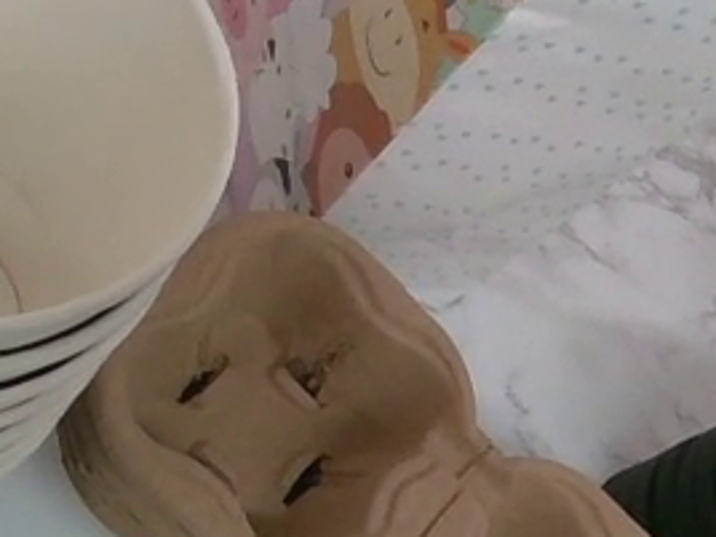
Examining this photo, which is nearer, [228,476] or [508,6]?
[508,6]

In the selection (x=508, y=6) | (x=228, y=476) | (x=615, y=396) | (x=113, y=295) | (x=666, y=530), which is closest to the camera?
(x=113, y=295)

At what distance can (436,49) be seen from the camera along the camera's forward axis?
0.309 metres

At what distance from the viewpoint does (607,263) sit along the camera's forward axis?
1.712 feet

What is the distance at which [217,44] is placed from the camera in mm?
178

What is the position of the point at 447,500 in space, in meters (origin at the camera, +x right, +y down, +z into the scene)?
(0.027, 0.070, 0.311)

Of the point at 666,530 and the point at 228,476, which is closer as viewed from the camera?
the point at 228,476

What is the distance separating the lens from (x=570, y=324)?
0.491 meters

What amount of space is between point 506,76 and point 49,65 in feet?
0.495

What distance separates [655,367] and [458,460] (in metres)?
0.212

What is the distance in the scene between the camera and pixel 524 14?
0.934ft

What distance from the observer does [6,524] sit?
1.107 ft

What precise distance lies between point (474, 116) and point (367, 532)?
0.430ft

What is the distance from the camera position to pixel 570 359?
481 millimetres

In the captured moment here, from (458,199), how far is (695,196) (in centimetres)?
26.1

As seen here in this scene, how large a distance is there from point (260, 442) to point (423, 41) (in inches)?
5.33

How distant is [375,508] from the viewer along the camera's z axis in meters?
0.303

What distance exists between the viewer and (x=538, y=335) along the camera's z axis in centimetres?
47.8

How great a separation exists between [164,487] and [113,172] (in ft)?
0.346

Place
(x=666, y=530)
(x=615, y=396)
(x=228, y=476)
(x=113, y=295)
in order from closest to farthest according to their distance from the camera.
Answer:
(x=113, y=295)
(x=228, y=476)
(x=666, y=530)
(x=615, y=396)

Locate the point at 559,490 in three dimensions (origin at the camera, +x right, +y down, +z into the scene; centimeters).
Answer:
(6.6, 7.2, 33.3)

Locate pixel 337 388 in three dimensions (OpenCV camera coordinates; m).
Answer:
(-0.006, 0.040, 0.350)

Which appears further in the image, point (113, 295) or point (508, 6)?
point (508, 6)
